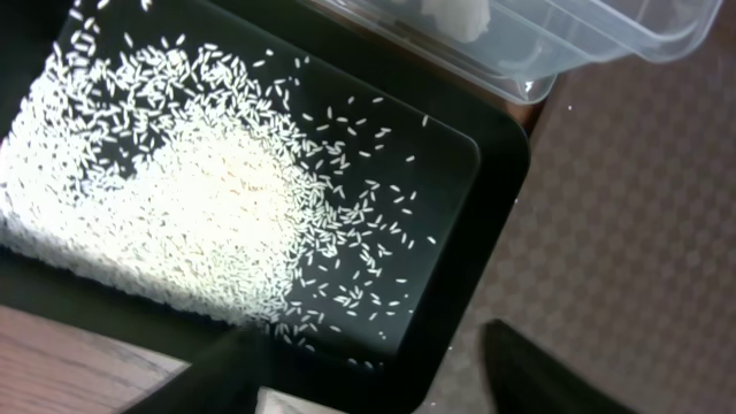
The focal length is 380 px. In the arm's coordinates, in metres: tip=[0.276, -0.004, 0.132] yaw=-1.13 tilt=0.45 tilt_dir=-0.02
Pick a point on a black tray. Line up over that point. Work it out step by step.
Black tray: pixel (495, 150)
Spot straight below the gripper: (322, 248)
Gap right in the picture ≈ 0.105 m
Gap up in the picture ≈ 0.062 m
Picture right, in the arm's axes = (cos(yaw), sin(yaw)) = (cos(-1.13), sin(-1.13)) = (0.427, -0.904)
Picture up, in the arm's axes = (-sin(yaw), cos(yaw)) = (0.904, 0.427)
Move = gap right × picture right + gap up × picture up = 0.105 × (0.427, -0.904) + 0.062 × (0.904, 0.427) = (0.101, -0.068) m
New position = tip + move = (0.276, -0.004) + (0.101, -0.068) = (0.377, -0.072) m
Length of the move = √(0.101² + (-0.068)²) = 0.122 m
Lined up to begin with (within 0.02 m)? 0.122 ≥ 0.02, so no
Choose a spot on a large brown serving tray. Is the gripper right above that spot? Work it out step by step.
Large brown serving tray: pixel (644, 207)
Spot straight below the gripper: (322, 248)
Gap right in the picture ≈ 0.234 m
Gap up in the picture ≈ 0.025 m
Picture right, in the arm's axes = (cos(yaw), sin(yaw)) = (cos(-1.13), sin(-1.13)) = (0.427, -0.904)
Picture up, in the arm's axes = (-sin(yaw), cos(yaw)) = (0.904, 0.427)
Move = gap right × picture right + gap up × picture up = 0.234 × (0.427, -0.904) + 0.025 × (0.904, 0.427) = (0.123, -0.201) m
New position = tip + move = (0.276, -0.004) + (0.123, -0.201) = (0.399, -0.205) m
Length of the move = √(0.123² + (-0.201)²) = 0.236 m
Lined up (within 0.02 m)? 0.236 ≥ 0.02, so no
